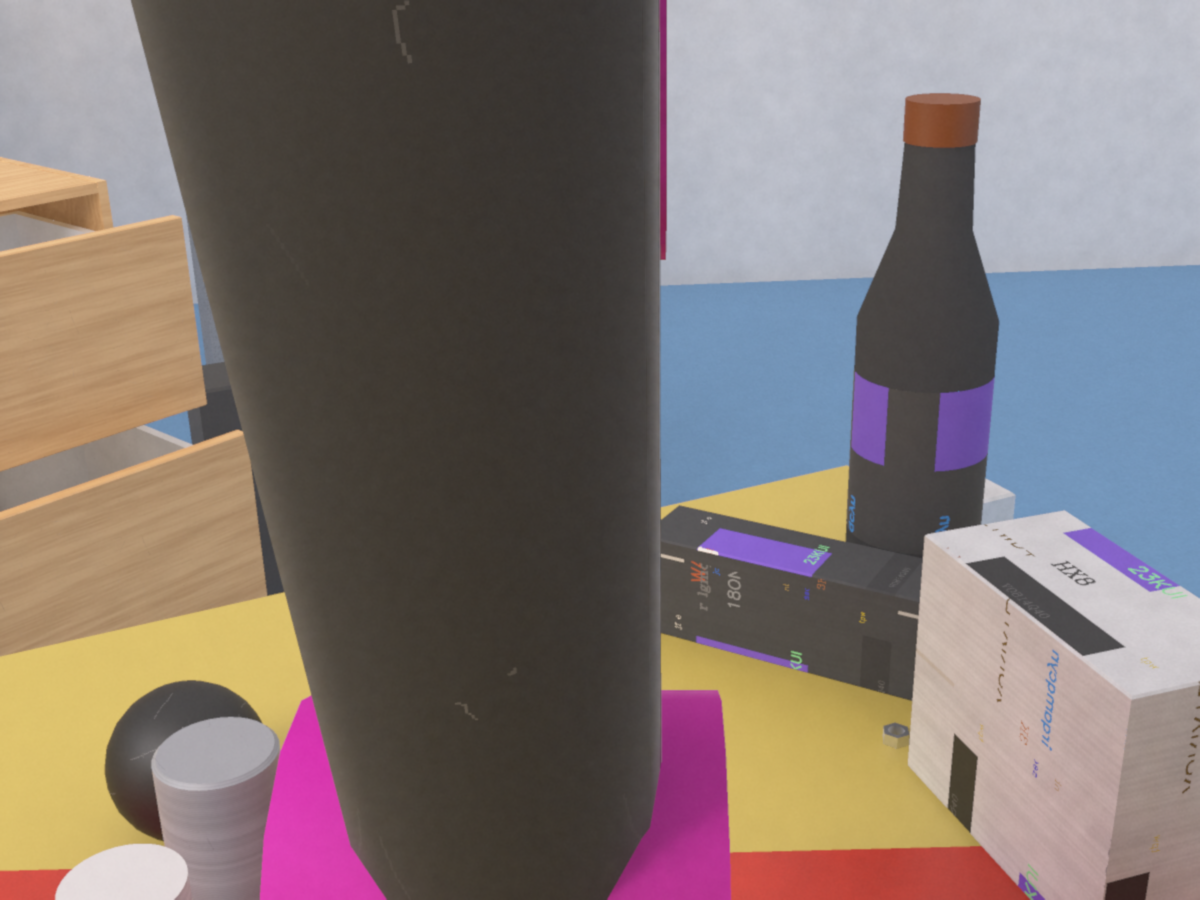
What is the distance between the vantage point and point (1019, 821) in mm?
469

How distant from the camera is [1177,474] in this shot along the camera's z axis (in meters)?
2.664

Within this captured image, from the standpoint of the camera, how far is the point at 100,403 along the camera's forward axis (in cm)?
108.3

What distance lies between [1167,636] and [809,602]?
0.180 meters

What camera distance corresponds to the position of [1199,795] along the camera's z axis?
0.426m

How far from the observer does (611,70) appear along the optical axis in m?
0.130

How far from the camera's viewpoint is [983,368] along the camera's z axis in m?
0.593

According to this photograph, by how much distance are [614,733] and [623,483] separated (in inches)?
1.71

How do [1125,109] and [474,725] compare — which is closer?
[474,725]

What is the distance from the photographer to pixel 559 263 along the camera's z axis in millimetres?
137

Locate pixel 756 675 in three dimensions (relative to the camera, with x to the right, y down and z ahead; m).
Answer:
(0.067, 0.096, 0.604)

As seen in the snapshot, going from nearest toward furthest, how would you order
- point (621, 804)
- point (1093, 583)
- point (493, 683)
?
point (493, 683) < point (621, 804) < point (1093, 583)

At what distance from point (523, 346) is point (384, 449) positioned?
0.73 inches

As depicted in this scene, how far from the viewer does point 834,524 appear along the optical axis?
74.0 centimetres

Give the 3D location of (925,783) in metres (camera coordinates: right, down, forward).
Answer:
(0.122, 0.125, 0.528)

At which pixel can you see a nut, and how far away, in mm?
(895, 735), 552 mm

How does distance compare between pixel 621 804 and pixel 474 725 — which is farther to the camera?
pixel 621 804

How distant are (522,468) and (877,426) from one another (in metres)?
0.473
